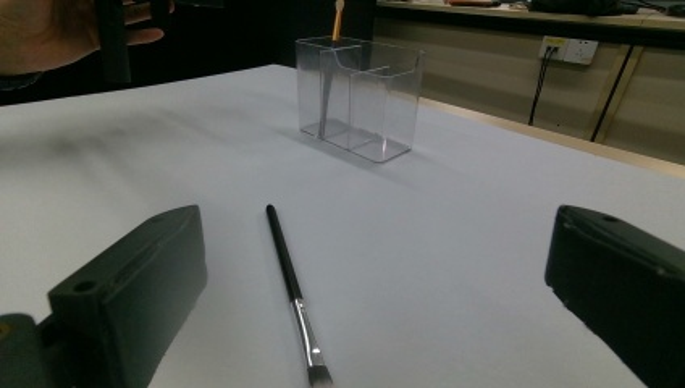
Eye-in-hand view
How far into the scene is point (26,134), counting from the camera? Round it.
40 cm
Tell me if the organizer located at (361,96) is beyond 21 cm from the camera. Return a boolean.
true
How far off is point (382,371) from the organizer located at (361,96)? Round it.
24 cm
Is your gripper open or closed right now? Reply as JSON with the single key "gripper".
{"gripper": "open"}
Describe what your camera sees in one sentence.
A black-handled brush lies on a white tabletop between two dark gripper jaws, with a clear divided holder containing a slim brush-like item behind it and part of a person's hand at the upper left.
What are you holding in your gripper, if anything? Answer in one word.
Nothing
